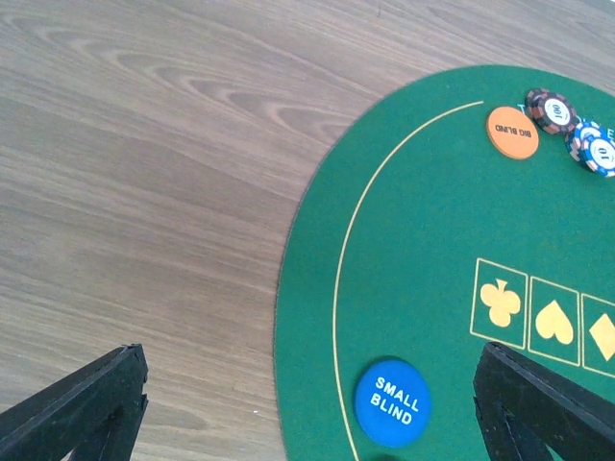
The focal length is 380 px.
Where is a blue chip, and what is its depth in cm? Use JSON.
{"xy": [391, 394], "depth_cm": 22.5}
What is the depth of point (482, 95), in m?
0.324
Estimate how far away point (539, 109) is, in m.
0.321
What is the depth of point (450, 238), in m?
0.272
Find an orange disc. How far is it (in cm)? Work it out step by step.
Location: (513, 133)
Edge pixels: (492, 112), (532, 153)
Size in pixels = √((532 - 492)² + (153 - 112)²) = 57 px
Real size ≈ 4.8 cm
Depth = focal length × real size / size in pixels = 380 × 4.8 / 57 = 32.0 cm
